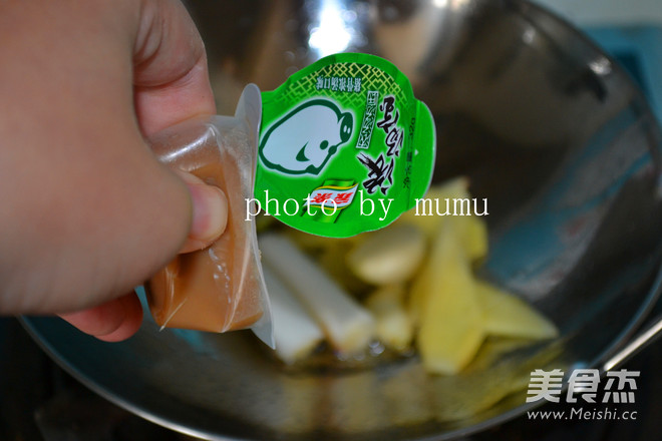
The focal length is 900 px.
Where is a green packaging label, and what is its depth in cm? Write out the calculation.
Position in the image: (343, 147)
Opposite edges: (279, 219), (405, 77)
Apparent span = sqrt((405 - 279)^2 + (219 - 77)^2) = 190 px
Actual span ≈ 5.3 cm
Distance from the camera = focal length * actual span / apparent span = 900 * 5.3 / 190 = 25.1 cm
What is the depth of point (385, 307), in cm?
29.9
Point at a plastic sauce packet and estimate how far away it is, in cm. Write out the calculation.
Position in the image: (294, 176)
Opposite edges: (149, 309), (404, 76)
Apparent span = sqrt((404 - 149)^2 + (309 - 76)^2) = 345 px
Actual span ≈ 9.4 cm
Distance from the camera = focal length * actual span / apparent span = 900 * 9.4 / 345 = 24.5 cm
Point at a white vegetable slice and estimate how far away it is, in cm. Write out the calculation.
Position in the image: (319, 295)
Opposite edges: (263, 235), (366, 347)
Apparent span = sqrt((366 - 263)^2 + (347 - 235)^2) = 152 px
Actual span ≈ 5.0 cm
Distance from the camera = focal length * actual span / apparent span = 900 * 5.0 / 152 = 29.6 cm
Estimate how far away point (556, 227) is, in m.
0.305
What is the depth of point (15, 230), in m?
0.165
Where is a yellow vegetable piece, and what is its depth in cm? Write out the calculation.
Position in the image: (448, 308)
Opposite edges: (446, 222), (448, 372)
Apparent span = sqrt((448 - 446)^2 + (372 - 222)^2) = 150 px
Actual span ≈ 4.8 cm
Distance from the camera = focal length * actual span / apparent span = 900 * 4.8 / 150 = 28.8 cm
